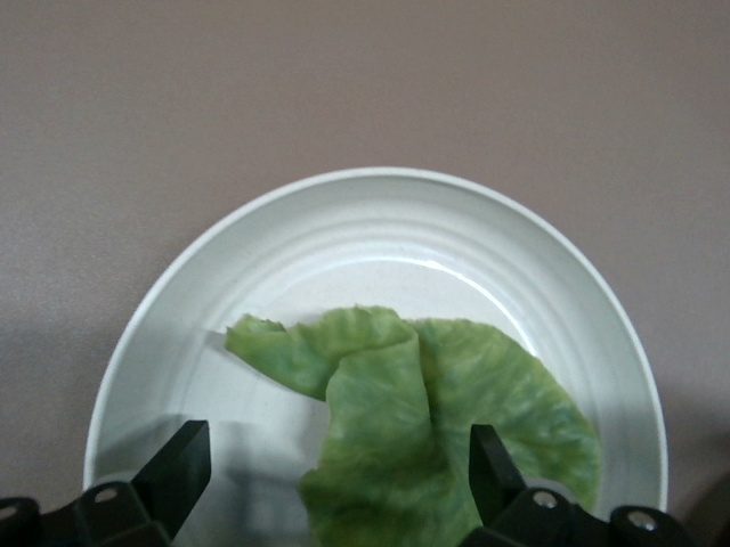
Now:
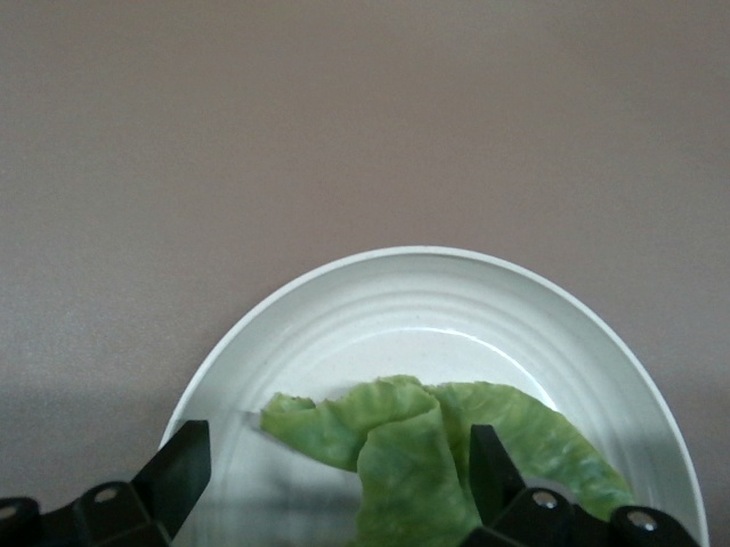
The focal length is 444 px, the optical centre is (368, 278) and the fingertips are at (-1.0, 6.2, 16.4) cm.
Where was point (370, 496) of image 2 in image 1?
[337, 424]
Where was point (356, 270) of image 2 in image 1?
[339, 190]
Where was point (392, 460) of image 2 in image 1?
[363, 390]
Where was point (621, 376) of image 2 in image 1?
[603, 326]
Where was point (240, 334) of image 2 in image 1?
[208, 246]
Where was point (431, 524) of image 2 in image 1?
[400, 456]
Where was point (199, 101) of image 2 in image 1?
out of view
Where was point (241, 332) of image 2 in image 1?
[209, 243]
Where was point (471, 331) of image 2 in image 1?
[456, 267]
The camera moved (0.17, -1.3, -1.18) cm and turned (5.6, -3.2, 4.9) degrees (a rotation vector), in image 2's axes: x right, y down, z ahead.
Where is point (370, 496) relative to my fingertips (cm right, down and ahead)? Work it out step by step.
Match in image 1: (337, 424)
Lens distortion: small
Corrected for the turn = (337, 424) rotated by (-5.6, 3.2, -4.9) degrees = (376, 475)
Shift in y = 475 − 496 = -21 px
Pixels from centre = 475 − 278 = 197 px
Depth = (focal length × move down − pixels from centre × move ahead) ÷ shift = (444 × (-1.3) − 197 × (-1.18)) ÷ (-21) = (-577.2 − (-232.46)) ÷ (-21) = -344.74 ÷ (-21) = 16.4 cm
Right of the camera = (x − centre x) × depth ÷ focal length = (370 − 368) × 16.4 ÷ 444 = 0.1 cm
Down from the camera = (y − centre y) × depth ÷ focal length = (496 − 278) × 16.4 ÷ 444 = 8.1 cm
Offset = (right, down, depth) − fingertips = (0.1, 8.1, 16.4) − (-1.0, 6.2, 16.4) = (1.1, 1.9, 0.0) cm
If I closed now, would that point be between the fingertips? no
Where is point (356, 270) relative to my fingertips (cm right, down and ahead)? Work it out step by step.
Match in image 1: (339, 190)
Lens distortion: small
Corrected for the turn = (339, 190) rotated by (-5.6, 3.2, -4.9) degrees = (359, 236)
Shift in y = 236 − 270 = -34 px
Pixels from centre = 236 − 278 = -42 px
Depth = (focal length × move down − pixels from centre × move ahead) ÷ shift = (444 × (-1.3) − (-42) × (-1.18)) ÷ (-34) = (-577.2 − 49.56) ÷ (-34) = -626.76 ÷ (-34) = 18.4 cm
Right of the camera = (x − centre x) × depth ÷ focal length = (356 − 368) × 18.4 ÷ 444 = -0.5 cm
Down from the camera = (y − centre y) × depth ÷ focal length = (270 − 278) × 18.4 ÷ 444 = -0.3 cm
Offset = (right, down, depth) − fingertips = (-0.5, -0.3, 18.4) − (-1.0, 6.2, 16.4) = (0.5, -6.5, 2.0) cm
If I closed now, would that point be between the fingertips? no
